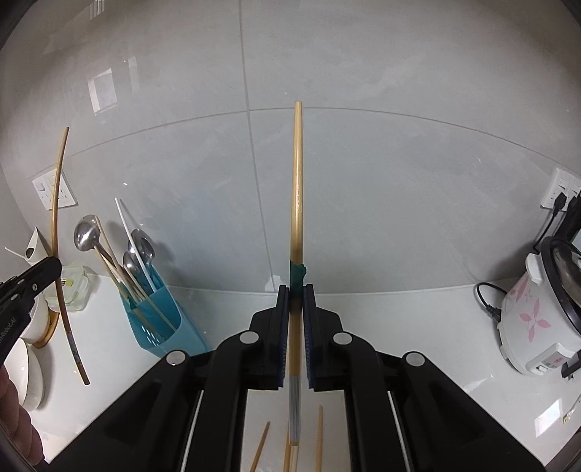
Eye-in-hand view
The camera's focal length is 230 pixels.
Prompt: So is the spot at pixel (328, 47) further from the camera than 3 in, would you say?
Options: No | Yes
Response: Yes

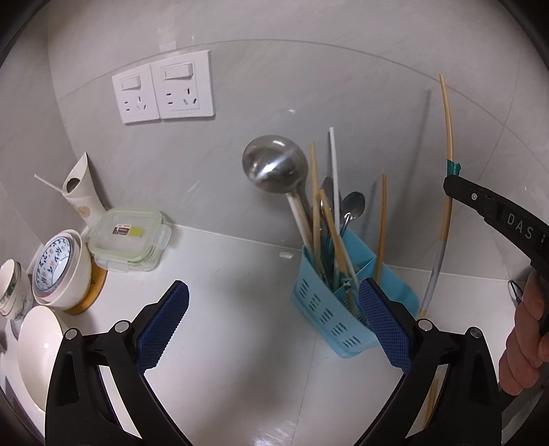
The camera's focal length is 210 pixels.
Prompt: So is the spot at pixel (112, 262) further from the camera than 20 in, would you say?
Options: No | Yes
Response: No

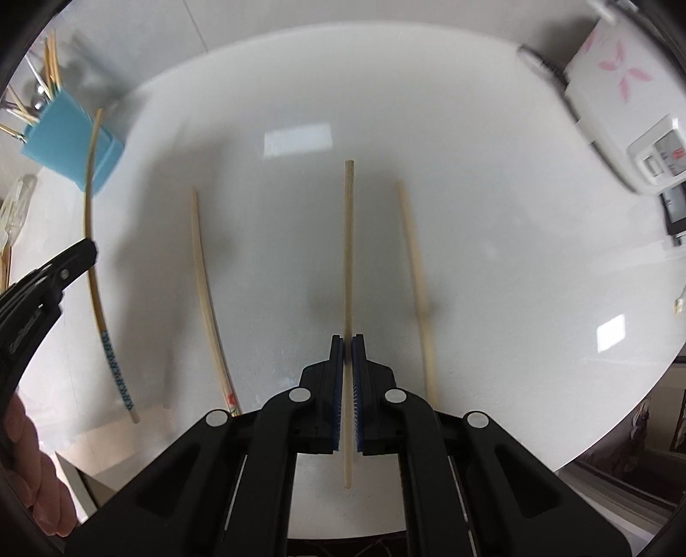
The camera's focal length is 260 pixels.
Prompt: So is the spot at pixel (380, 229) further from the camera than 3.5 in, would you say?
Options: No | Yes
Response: Yes

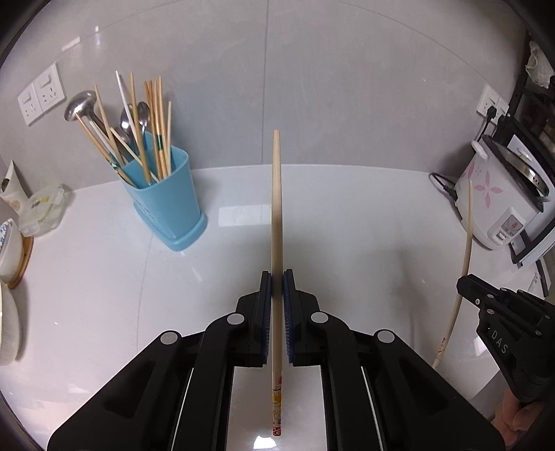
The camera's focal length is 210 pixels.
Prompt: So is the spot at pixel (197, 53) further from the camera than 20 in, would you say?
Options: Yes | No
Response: No

